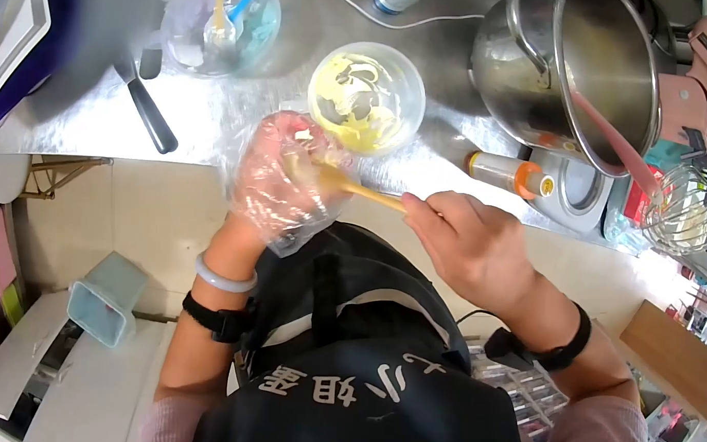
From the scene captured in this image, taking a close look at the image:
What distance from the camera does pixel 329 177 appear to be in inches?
10.80

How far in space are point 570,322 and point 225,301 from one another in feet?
1.074

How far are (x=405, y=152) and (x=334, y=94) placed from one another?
12.3cm

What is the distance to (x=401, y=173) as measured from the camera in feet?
1.388

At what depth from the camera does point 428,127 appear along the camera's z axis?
0.415 meters

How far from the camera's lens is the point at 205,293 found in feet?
0.916

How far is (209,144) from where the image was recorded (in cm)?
35.1

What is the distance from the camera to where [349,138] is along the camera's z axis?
35.2 cm

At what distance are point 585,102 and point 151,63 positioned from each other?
1.751 ft

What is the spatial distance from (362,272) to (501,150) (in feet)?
0.950

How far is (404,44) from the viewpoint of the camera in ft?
1.229

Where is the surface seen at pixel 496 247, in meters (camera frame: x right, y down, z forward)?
(0.101, 0.017, 0.207)

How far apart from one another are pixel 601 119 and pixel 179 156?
1.688ft

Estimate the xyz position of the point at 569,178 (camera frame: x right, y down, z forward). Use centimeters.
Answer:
(37.9, -8.3, 46.1)

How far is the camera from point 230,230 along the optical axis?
0.276 m

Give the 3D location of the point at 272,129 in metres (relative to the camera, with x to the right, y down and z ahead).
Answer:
(-0.061, -0.070, 0.230)

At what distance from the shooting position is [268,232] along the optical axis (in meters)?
0.249

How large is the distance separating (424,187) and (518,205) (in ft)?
0.640
